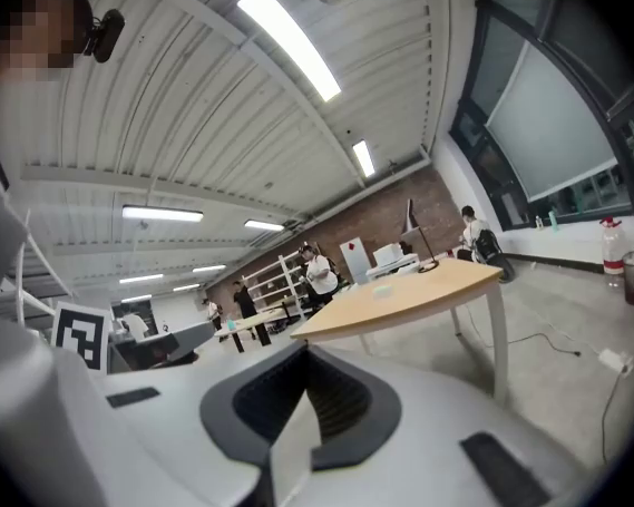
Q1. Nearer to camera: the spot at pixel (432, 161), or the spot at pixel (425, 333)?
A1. spot at pixel (425, 333)

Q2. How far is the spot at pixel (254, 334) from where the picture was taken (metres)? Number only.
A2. 4.22

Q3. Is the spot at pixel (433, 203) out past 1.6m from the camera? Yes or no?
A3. Yes.

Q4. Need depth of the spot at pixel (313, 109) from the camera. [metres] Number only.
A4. 1.61

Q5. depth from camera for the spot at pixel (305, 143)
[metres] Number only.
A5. 2.35

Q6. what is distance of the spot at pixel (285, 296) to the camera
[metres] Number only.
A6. 4.88

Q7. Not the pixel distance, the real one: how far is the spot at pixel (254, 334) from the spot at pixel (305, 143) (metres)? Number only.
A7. 4.68

